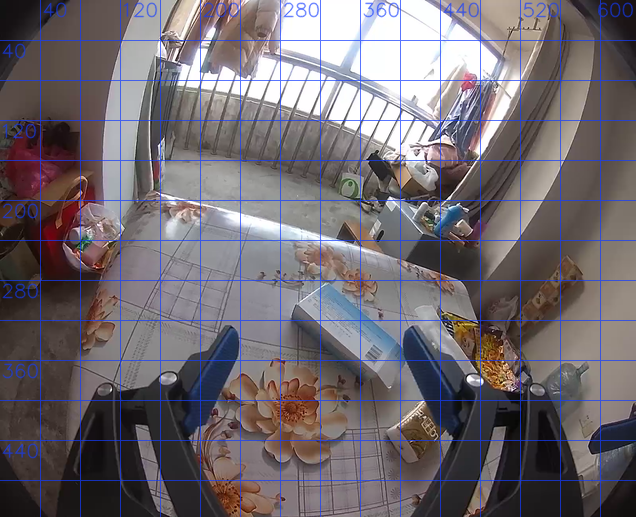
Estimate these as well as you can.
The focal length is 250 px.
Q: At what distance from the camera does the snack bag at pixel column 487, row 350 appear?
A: around 40.3 centimeters
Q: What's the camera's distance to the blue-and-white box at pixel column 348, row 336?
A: around 29.8 centimeters
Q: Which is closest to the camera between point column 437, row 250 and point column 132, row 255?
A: point column 132, row 255
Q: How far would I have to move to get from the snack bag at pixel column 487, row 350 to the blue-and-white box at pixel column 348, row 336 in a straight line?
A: around 34.7 centimeters
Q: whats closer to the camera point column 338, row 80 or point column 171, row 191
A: point column 171, row 191
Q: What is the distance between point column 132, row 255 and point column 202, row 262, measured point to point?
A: around 11.4 centimeters
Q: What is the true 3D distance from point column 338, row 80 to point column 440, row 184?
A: around 123.8 centimeters
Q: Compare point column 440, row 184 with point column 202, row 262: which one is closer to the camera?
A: point column 202, row 262
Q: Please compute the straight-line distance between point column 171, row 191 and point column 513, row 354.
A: around 239.1 centimeters
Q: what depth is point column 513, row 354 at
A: around 110.1 centimeters
